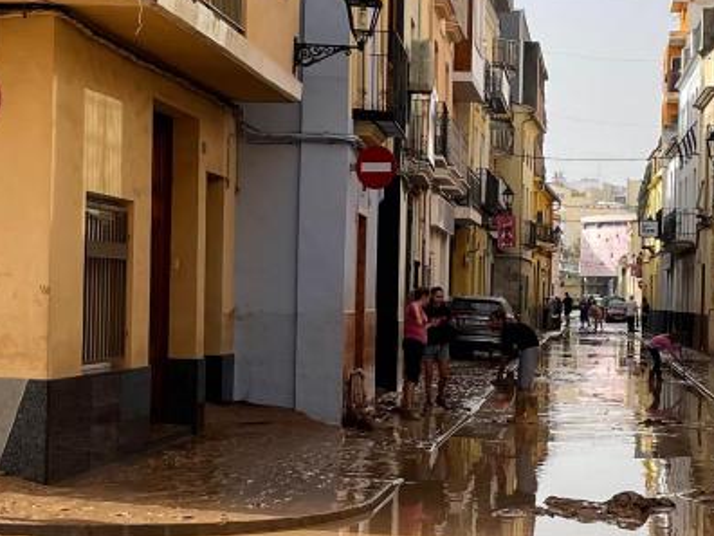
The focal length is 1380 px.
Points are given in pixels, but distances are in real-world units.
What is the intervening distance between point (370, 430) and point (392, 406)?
10.3 ft

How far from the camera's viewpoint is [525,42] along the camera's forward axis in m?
69.5

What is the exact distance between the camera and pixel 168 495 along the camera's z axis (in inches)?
430

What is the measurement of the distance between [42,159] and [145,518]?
306 centimetres

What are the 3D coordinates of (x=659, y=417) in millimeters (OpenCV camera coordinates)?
(4427, 2198, 19902)

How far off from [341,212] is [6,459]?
6.91m

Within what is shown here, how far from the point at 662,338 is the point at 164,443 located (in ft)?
41.8

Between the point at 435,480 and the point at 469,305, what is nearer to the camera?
the point at 435,480

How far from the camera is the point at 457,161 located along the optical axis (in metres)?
34.4

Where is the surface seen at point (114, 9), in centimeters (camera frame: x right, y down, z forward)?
(-186, -200, 1103)

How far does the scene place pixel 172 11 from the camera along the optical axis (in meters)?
11.3

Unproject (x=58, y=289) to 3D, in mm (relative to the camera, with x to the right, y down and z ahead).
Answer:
(-2336, 175, 11217)

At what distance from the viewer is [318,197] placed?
17241 mm

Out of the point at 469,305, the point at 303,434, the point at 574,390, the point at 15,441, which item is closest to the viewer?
the point at 15,441

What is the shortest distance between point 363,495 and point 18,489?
2.67 metres

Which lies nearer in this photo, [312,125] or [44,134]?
[44,134]

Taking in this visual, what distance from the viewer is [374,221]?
20.5 m

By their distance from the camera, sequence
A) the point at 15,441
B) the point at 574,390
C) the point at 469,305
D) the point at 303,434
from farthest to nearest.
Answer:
the point at 469,305 → the point at 574,390 → the point at 303,434 → the point at 15,441

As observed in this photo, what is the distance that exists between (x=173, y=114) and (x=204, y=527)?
6.37 metres

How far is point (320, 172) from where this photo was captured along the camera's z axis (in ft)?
56.5

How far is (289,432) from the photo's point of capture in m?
15.9

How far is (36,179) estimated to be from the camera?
36.4ft

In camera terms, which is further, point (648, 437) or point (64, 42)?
point (648, 437)
